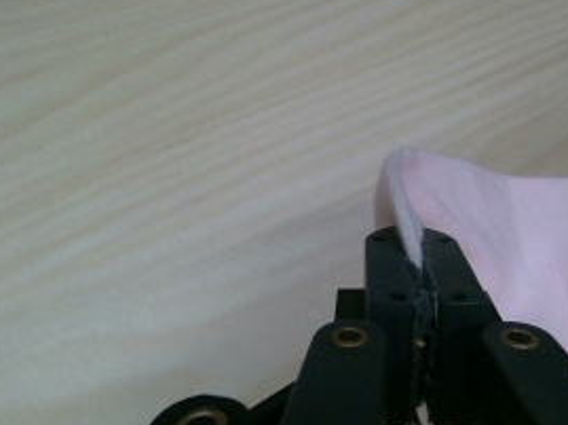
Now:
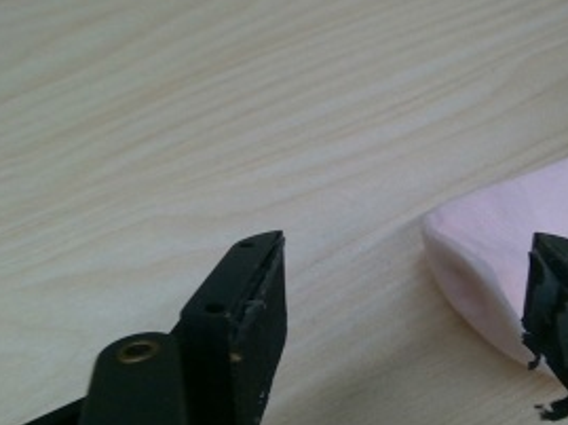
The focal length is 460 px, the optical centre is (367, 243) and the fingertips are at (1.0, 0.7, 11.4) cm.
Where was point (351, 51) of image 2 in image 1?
[309, 127]
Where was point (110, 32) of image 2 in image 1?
[29, 100]
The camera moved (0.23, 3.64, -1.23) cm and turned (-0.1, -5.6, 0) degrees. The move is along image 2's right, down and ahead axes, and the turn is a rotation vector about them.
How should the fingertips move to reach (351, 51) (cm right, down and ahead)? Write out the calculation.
Same point in image 1: (309, 127)
Lens distortion: small
With the camera's turn undone = (309, 127) rotated by (0.1, 5.6, 0) degrees = (354, 127)
Parallax in y = 127 - 51 = 76 px
Pixels from centre = 127 - 243 = -116 px
Depth = (focal length × move down - pixels from centre × move ahead) / parallax = (460 × 3.64 - (-116) × (-1.23)) / 76 = (1674.4 - 142.68) / 76 = 1531.72 / 76 = 20.2 cm
Right of the camera = (x - centre x) × depth / focal length = (351 - 367) × 20.2 / 460 = -0.7 cm
Down from the camera = (y - centre y) × depth / focal length = (51 - 243) × 20.2 / 460 = -8.4 cm
From the fingertips = (right, down, depth) - fingertips = (-0.7, -8.4, 20.2) - (1.0, 0.7, 11.4) = (-1.7, -9.1, 8.8) cm
Between the fingers? no
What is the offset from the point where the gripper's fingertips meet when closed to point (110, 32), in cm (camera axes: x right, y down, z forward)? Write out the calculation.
Same point in image 1: (29, 100)
Lens distortion: small
With the camera's turn undone = (29, 100) rotated by (0.1, 5.6, 0) degrees = (94, 108)
Parallax in y = 108 - 32 = 76 px
Pixels from centre = 108 - 243 = -135 px
Depth = (focal length × move down - pixels from centre × move ahead) / parallax = (460 × 3.64 - (-135) × (-1.23)) / 76 = (1674.4 - 166.05) / 76 = 1508.35 / 76 = 19.8 cm
Right of the camera = (x - centre x) × depth / focal length = (110 - 367) × 19.8 / 460 = -11.1 cm
Down from the camera = (y - centre y) × depth / focal length = (32 - 243) × 19.8 / 460 = -9.1 cm
From the fingertips = (right, down, depth) - fingertips = (-11.1, -9.1, 19.8) - (1.0, 0.7, 11.4) = (-12.1, -9.8, 8.4) cm
Between the fingers? no
